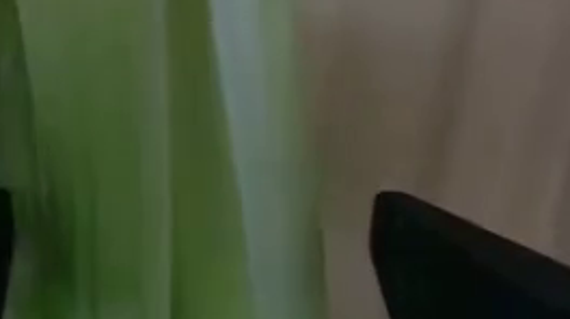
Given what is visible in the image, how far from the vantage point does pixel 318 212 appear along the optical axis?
4.80 inches

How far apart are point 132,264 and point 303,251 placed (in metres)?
0.029

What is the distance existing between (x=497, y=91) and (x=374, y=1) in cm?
2.6

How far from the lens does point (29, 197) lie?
0.110 meters

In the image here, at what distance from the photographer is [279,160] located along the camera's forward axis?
0.383ft

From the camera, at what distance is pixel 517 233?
13.1 centimetres

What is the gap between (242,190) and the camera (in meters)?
0.116

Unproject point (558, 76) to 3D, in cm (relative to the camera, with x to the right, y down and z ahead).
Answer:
(4.4, -1.4, 12.4)

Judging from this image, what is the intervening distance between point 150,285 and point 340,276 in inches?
1.30

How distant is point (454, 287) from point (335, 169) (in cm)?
3.3

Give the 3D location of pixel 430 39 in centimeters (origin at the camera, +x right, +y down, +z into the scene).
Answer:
(2.3, -1.9, 11.8)

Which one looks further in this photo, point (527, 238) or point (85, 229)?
point (527, 238)

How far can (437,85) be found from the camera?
0.120 metres

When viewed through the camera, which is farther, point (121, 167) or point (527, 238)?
point (527, 238)

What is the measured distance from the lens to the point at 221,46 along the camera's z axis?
0.109 m

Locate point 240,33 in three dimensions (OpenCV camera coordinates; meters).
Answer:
(-0.007, -0.020, 0.110)

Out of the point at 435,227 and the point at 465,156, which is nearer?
the point at 435,227

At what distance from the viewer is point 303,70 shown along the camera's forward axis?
115mm

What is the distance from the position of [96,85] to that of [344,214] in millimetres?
48

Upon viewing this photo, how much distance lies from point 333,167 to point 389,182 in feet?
0.033

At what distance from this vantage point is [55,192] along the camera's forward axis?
0.351ft
